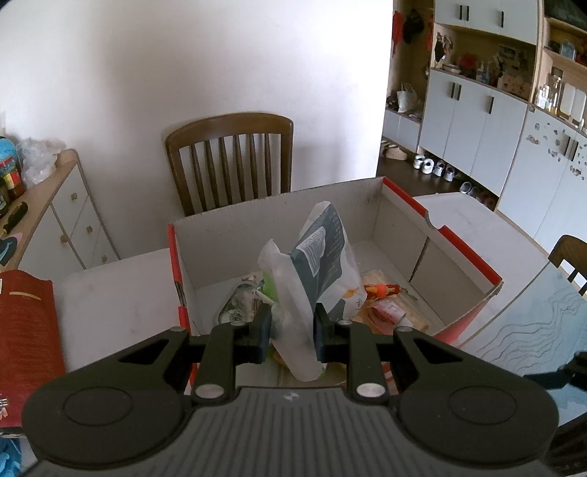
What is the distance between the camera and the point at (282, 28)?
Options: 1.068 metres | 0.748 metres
0.748 metres
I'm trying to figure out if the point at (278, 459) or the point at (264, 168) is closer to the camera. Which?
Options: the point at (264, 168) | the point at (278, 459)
the point at (278, 459)
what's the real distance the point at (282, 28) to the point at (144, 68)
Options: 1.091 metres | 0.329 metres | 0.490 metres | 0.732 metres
0.490 metres
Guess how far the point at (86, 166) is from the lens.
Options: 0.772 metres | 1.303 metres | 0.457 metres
0.772 metres
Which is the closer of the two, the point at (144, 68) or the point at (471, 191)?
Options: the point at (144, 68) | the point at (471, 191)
the point at (144, 68)
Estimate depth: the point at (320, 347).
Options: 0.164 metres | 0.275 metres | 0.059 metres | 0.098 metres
0.098 metres
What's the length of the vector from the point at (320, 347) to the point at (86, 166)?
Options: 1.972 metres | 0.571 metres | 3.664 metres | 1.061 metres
1.061 metres
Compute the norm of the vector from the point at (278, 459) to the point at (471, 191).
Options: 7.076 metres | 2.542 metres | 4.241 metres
2.542 metres
